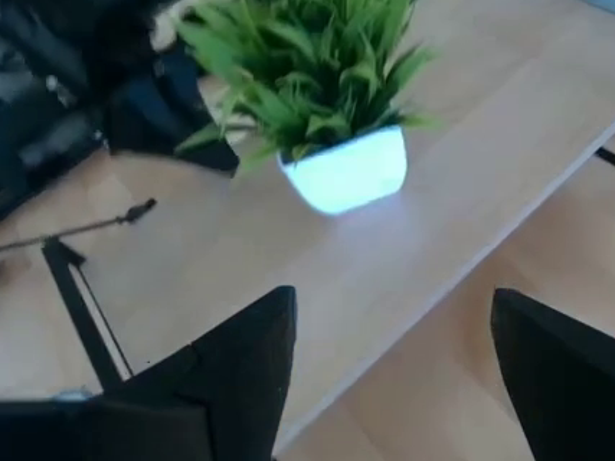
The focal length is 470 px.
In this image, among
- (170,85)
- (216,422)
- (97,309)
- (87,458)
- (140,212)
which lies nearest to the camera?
(87,458)

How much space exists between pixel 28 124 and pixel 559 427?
279mm

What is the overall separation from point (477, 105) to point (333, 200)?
0.398 ft

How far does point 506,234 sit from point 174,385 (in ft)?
0.790

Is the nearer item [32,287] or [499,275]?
[499,275]

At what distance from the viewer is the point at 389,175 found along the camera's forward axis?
0.276m

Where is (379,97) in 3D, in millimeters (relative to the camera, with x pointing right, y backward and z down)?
(36, -230, -66)

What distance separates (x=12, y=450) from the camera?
0.037 meters

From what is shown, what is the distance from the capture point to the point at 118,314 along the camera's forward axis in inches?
12.69

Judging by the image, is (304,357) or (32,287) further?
(32,287)

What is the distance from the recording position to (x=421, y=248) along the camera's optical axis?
0.891 feet

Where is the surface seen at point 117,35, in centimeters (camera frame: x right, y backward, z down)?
(-10.8, -27.8, -11.2)

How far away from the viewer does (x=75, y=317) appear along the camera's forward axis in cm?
29.1

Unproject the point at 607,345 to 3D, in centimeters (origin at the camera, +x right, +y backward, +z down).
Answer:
(4.9, -7.1, 1.9)

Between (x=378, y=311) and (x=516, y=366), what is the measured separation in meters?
0.173

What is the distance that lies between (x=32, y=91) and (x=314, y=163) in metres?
0.152

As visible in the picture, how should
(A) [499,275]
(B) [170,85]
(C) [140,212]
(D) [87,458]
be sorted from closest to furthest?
1. (D) [87,458]
2. (B) [170,85]
3. (A) [499,275]
4. (C) [140,212]

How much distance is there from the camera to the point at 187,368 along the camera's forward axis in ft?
0.226

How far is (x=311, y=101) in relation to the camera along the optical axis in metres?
0.225

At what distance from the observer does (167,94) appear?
0.299 m

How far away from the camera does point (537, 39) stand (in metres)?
0.318

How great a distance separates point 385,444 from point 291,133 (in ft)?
0.837

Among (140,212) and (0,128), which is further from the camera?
(140,212)
